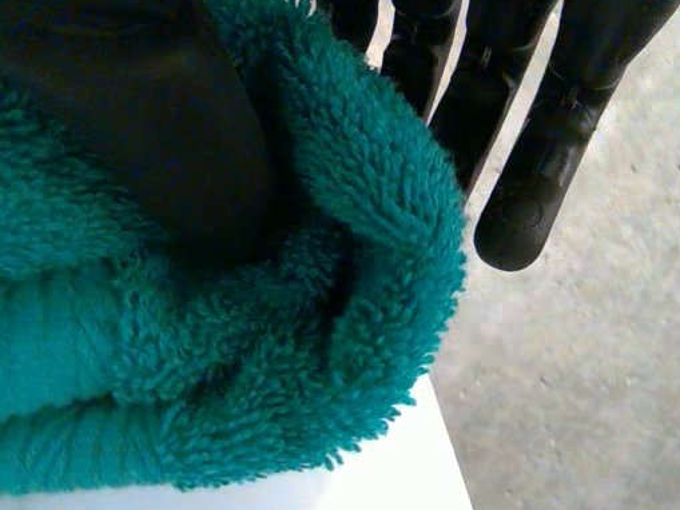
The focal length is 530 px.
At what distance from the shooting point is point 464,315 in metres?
0.584

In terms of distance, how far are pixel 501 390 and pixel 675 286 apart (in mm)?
227

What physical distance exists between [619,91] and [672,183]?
0.119 m

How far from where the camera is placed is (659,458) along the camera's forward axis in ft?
2.254

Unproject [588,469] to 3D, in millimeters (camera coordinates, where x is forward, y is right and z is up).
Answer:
(688, 330, -285)

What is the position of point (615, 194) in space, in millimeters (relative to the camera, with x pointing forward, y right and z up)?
(532, 282, 62)

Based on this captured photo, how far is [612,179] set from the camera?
525 mm

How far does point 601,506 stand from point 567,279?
37.3 cm

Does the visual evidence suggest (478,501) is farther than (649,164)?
Yes

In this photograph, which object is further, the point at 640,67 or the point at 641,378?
the point at 641,378

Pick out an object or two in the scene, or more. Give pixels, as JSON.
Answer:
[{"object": "thick towel", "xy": [193, 366]}]

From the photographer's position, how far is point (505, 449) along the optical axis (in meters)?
0.666

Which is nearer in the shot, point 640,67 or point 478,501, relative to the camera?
point 640,67

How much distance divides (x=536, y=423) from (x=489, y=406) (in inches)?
2.78

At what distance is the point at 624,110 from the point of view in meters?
0.497

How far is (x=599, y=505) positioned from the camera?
2.353ft

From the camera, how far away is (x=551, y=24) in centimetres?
46.3

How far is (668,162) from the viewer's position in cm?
52.0
